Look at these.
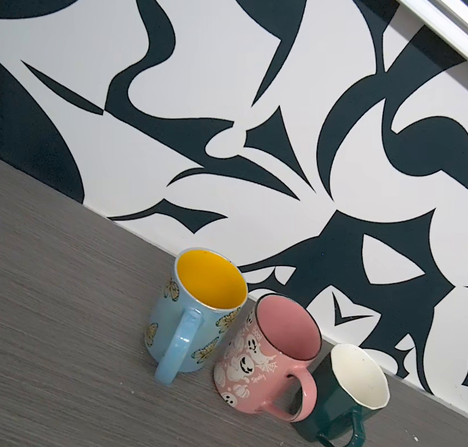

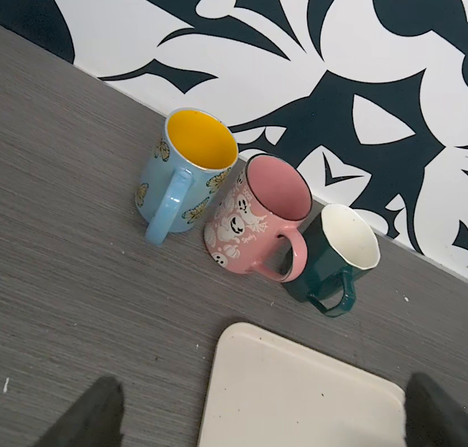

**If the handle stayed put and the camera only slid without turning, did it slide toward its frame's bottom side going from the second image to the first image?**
No

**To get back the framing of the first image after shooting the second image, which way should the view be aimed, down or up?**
Up

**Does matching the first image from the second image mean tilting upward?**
Yes

